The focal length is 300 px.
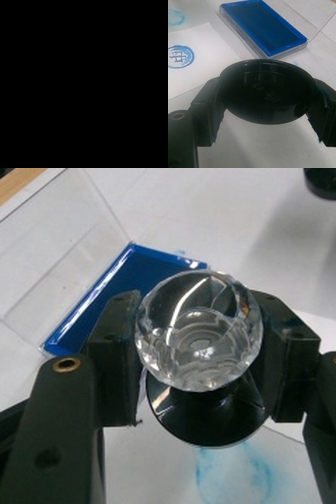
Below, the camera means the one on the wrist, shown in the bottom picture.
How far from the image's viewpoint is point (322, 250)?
0.282m

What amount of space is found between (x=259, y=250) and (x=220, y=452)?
196 mm

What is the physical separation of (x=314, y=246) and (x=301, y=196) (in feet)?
0.276

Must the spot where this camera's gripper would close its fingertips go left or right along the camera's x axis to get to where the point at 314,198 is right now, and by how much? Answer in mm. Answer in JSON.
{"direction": "right", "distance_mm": 153}

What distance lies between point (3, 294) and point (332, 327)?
0.831 feet

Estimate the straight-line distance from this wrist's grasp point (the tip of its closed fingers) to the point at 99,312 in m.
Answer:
0.163

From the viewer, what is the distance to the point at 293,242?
0.293 meters

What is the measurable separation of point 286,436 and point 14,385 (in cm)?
20.7

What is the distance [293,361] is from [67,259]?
301 mm

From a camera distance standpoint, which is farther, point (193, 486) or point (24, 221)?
point (24, 221)

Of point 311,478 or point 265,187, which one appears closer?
point 311,478

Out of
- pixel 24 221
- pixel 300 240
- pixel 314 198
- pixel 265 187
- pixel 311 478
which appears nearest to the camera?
pixel 311 478

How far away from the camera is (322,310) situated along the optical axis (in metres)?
0.244

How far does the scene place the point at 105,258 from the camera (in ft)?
1.043

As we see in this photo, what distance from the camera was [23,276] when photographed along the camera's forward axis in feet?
0.799

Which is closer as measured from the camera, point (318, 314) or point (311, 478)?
point (311, 478)

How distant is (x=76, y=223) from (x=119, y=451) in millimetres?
194

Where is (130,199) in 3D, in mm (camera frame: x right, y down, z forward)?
(-45, -168, 374)

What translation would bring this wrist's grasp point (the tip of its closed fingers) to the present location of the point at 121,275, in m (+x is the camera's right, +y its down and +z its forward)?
(-0.050, -0.051, 0.170)

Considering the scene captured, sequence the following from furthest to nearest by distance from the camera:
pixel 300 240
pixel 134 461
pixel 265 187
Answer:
1. pixel 265 187
2. pixel 300 240
3. pixel 134 461

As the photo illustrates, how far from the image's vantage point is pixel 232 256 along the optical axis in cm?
29.3

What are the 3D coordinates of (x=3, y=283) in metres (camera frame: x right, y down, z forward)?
(-0.123, -0.039, 0.230)

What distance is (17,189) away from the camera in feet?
1.452

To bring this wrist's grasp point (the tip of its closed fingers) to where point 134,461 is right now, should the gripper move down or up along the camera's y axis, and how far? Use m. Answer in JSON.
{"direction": "down", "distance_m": 0.087}

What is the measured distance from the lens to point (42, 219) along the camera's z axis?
242 millimetres

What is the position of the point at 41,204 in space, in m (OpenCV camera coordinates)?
(-0.097, -0.101, 0.235)

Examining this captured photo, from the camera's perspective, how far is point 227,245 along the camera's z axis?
303mm
